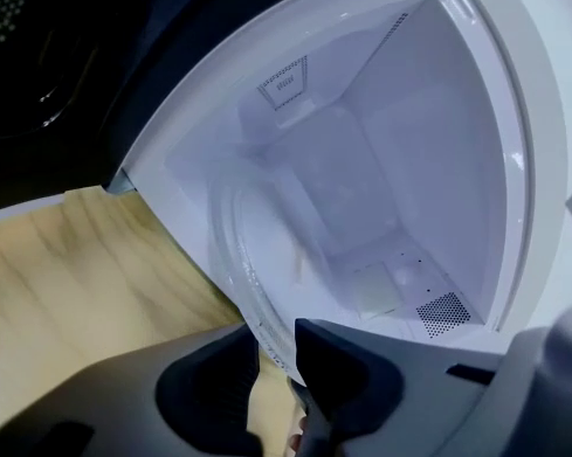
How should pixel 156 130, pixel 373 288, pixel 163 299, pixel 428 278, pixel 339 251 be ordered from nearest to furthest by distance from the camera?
pixel 156 130, pixel 163 299, pixel 428 278, pixel 373 288, pixel 339 251

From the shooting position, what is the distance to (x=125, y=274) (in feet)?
0.262

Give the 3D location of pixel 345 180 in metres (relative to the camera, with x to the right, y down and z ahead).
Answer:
(0.119, -0.096, 0.341)

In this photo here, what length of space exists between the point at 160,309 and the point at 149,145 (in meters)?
0.101

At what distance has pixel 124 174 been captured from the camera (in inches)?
3.42

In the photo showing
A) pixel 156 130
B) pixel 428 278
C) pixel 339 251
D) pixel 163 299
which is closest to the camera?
pixel 156 130

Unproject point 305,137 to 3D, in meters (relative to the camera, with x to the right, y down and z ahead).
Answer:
(0.040, -0.179, 0.326)

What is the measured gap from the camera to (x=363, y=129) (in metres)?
0.293

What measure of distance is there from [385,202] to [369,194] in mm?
37

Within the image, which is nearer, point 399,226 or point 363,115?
point 363,115

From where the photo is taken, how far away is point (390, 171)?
28.8cm

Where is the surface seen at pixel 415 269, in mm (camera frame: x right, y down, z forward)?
(202, 61, 238)

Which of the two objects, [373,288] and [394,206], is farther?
[394,206]

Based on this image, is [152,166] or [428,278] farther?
[428,278]

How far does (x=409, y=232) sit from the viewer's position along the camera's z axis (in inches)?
11.66

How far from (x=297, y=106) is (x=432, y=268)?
32.8 centimetres

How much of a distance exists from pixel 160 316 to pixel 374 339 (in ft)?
0.399

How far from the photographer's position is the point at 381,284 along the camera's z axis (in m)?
0.255

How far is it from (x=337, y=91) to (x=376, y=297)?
346 mm

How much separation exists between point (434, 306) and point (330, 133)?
32.9cm

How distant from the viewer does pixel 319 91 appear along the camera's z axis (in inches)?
9.60

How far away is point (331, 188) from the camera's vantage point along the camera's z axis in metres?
0.351

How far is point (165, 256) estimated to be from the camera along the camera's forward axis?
109mm
